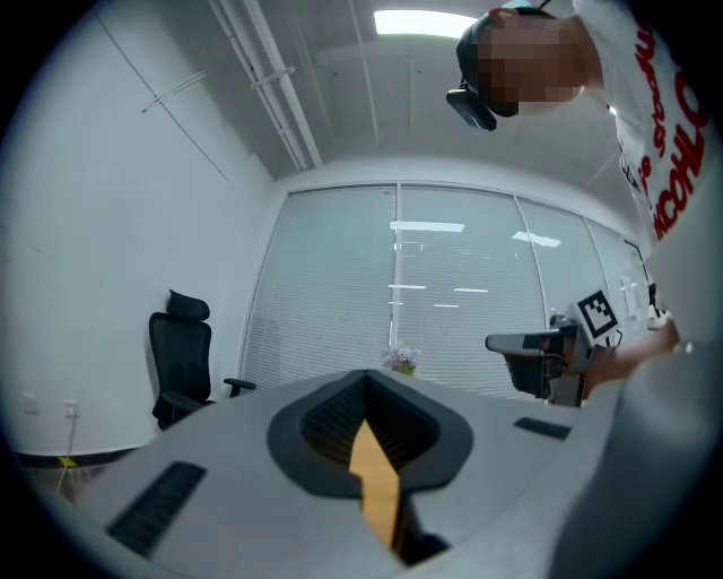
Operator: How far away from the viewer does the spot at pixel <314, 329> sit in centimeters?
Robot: 102.8
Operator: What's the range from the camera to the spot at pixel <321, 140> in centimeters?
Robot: 153.1
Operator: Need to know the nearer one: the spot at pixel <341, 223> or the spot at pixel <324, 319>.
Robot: spot at pixel <324, 319>
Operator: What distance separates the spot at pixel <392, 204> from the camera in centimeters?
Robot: 119.4
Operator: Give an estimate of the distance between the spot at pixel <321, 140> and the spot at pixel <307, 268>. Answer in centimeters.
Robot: 157.1
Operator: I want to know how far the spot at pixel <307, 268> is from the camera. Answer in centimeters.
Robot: 115.3
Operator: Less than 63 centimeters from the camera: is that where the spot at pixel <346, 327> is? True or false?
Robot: false
